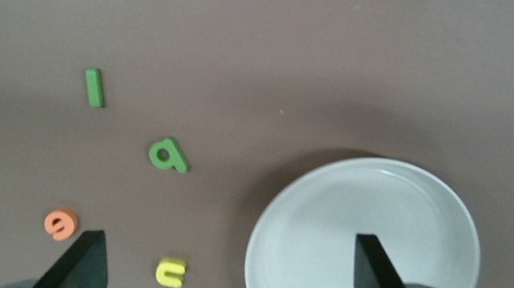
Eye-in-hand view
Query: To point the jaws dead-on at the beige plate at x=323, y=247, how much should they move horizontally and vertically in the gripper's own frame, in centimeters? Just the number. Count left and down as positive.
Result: [-6.7, 10.2]
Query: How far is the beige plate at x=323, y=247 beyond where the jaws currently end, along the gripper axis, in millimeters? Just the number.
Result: 197
